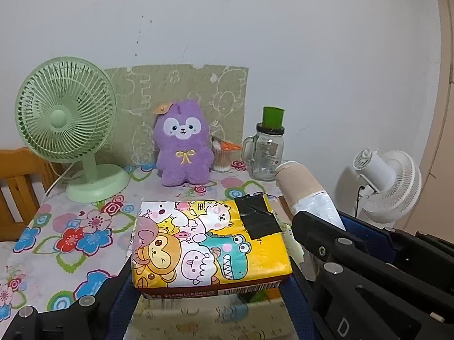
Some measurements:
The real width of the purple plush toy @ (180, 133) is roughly 120 millimeters.
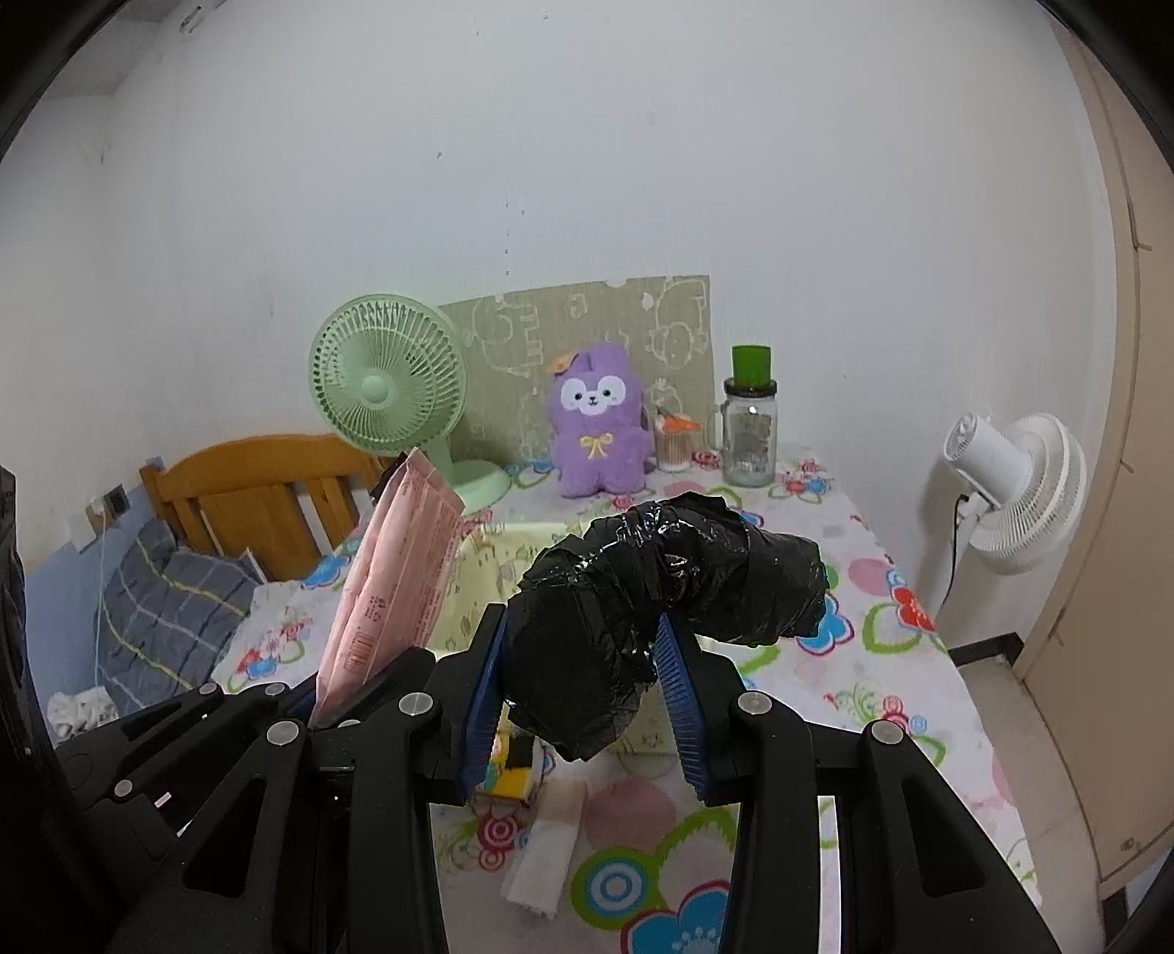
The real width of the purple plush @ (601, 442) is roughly 122 millimeters.
